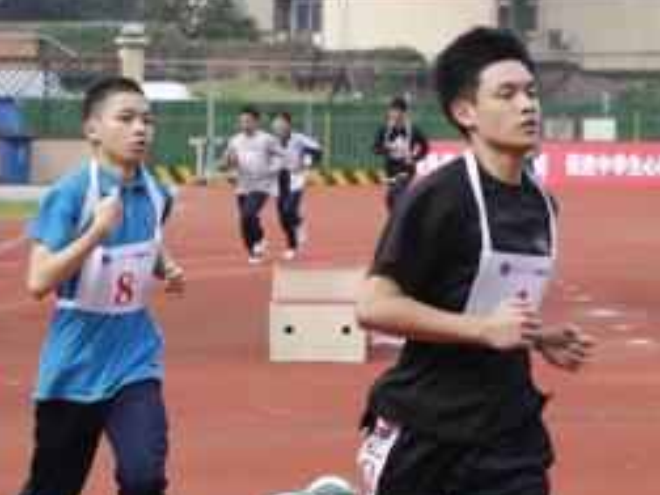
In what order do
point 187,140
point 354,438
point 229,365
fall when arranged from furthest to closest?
point 187,140
point 229,365
point 354,438

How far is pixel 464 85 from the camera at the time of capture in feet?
21.8

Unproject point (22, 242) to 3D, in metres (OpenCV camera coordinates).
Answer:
(-4.12, -0.07, 36.82)

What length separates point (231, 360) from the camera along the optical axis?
20.0 meters

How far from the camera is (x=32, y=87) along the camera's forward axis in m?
58.9

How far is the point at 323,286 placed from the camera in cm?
1958

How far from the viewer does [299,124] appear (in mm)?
63485

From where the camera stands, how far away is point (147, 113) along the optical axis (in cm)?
839

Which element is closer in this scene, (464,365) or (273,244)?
(464,365)

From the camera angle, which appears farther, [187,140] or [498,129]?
[187,140]

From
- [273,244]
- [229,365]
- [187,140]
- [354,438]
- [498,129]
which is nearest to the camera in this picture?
[498,129]

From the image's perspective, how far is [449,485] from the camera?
6.53m

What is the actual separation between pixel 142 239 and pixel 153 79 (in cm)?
6435

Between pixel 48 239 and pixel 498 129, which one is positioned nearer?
pixel 498 129

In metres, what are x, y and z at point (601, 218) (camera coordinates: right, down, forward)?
(4.37, -0.46, 44.89)

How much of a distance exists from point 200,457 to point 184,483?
1046mm

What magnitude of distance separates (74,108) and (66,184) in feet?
167

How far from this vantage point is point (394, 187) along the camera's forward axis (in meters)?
23.5

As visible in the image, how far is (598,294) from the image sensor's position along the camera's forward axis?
2687 cm

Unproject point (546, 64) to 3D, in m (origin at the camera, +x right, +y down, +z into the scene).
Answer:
(6.04, -5.13, 77.94)

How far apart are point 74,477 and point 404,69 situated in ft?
211

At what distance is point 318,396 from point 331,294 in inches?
93.0

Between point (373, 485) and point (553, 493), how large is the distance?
251 inches
